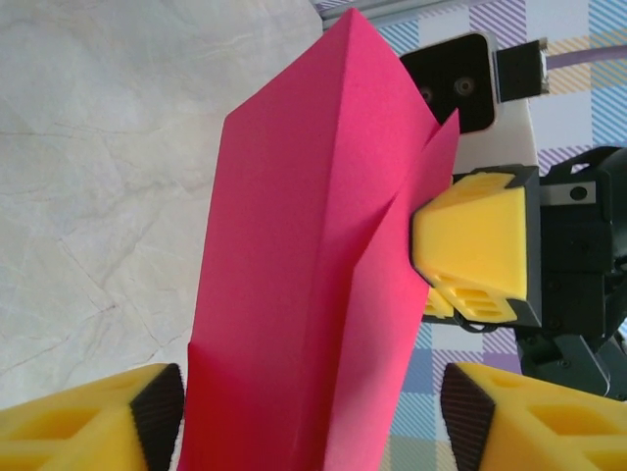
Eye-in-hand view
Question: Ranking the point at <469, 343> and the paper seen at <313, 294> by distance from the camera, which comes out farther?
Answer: point at <469, 343>

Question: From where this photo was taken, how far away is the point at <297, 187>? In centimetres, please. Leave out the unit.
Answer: 9.4

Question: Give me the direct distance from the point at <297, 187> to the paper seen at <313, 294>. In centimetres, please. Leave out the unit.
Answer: 2.7

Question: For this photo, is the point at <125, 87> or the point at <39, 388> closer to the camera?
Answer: point at <39, 388>

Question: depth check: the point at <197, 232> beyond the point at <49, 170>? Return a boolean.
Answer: true

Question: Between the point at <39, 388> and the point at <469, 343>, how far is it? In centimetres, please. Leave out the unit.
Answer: 64.4

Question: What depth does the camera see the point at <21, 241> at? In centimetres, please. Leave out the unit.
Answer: 20.3

